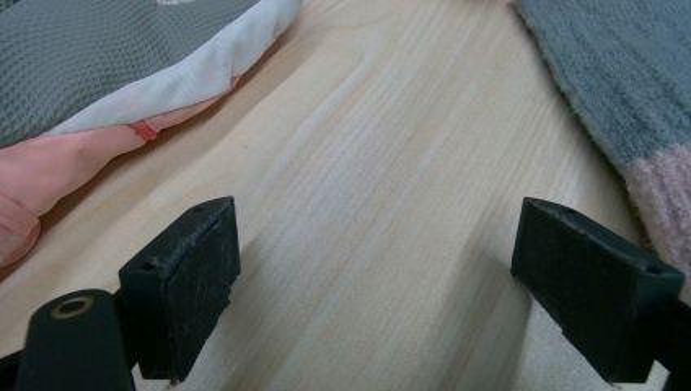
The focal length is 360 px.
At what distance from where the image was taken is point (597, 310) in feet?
0.219

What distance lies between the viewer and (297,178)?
0.386 ft

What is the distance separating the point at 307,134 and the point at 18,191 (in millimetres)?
83

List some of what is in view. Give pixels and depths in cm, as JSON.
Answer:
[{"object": "grey-and-pink knit mitten", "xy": [620, 98], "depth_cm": 12.2}]

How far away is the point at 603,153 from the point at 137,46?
0.518 feet

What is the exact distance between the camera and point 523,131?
128 mm

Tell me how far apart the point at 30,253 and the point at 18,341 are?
32mm

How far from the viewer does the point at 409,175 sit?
0.388ft

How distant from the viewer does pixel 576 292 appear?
7.2cm

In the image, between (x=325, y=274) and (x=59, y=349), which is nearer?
(x=59, y=349)

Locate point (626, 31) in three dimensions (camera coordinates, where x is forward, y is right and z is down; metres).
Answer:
(0.140, 0.112, -0.066)

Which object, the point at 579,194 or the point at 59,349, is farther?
the point at 579,194

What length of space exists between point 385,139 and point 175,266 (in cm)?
8.4

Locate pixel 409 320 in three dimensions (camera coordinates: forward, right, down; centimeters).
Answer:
(9.7, 1.8, 3.4)

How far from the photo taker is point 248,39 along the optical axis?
12.2 cm

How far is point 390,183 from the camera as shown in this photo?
117 mm

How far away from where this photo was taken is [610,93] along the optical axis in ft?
0.408
